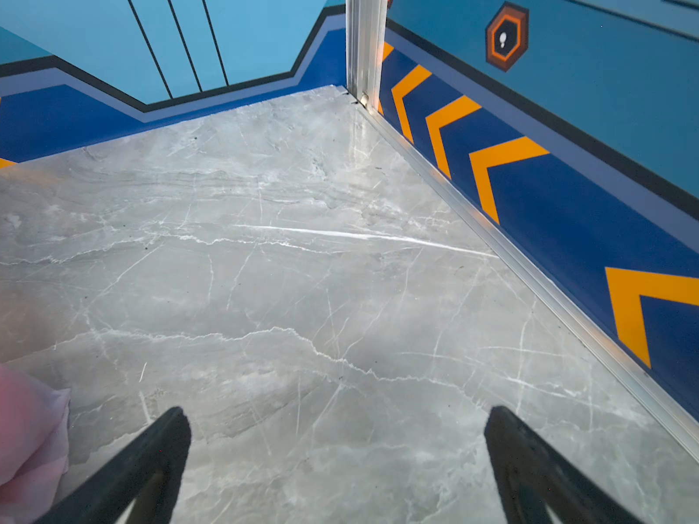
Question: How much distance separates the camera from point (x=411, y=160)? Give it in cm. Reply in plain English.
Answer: Roughly 33.0 cm.

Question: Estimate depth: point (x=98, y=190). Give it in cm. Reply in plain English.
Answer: About 29.2 cm.

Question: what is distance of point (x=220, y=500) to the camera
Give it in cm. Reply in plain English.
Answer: It's roughly 15.8 cm from the lens.

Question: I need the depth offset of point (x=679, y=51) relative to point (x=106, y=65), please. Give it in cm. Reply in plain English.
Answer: -14.5 cm, approximately.

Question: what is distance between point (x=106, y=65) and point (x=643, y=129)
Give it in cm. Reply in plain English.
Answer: ~49.8 cm

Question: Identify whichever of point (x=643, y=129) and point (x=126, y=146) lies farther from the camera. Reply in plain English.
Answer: Point (x=126, y=146) lies farther out.

